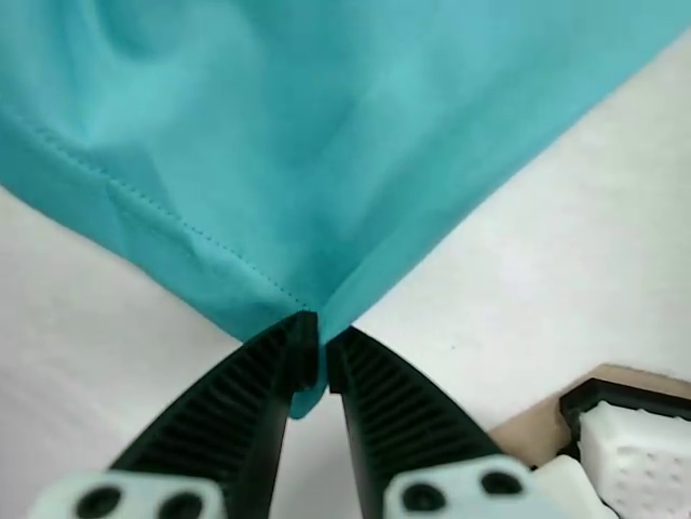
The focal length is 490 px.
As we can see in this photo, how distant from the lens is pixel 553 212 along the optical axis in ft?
0.450

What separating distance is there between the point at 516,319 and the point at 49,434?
0.161 meters

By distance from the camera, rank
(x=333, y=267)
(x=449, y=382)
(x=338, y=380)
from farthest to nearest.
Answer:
1. (x=449, y=382)
2. (x=333, y=267)
3. (x=338, y=380)

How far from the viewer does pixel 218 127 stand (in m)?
0.122

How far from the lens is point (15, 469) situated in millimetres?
175

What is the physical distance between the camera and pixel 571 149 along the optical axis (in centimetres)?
12.9

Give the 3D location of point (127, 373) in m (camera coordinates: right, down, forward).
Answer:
(-0.070, 0.037, 0.157)

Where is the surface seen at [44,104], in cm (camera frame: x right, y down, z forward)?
(-7.2, -3.7, 11.7)

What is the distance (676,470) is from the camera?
164mm

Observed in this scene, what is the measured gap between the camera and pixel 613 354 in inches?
6.34

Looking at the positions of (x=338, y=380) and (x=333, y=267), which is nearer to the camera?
(x=338, y=380)

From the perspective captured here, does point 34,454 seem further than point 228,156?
Yes

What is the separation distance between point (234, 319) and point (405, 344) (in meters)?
0.054

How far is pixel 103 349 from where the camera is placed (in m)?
0.153

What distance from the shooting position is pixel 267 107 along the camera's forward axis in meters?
0.121

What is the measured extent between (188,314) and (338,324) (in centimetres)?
4.9

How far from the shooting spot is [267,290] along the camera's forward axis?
5.43 inches

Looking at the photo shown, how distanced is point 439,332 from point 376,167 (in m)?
0.059

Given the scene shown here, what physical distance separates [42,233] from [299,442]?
0.106 metres

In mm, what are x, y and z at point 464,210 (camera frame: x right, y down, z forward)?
(33, -13, 134)

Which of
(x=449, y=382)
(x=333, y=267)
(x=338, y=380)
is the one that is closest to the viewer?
(x=338, y=380)

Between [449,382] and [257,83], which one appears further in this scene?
[449,382]

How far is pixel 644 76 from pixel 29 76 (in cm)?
14.9
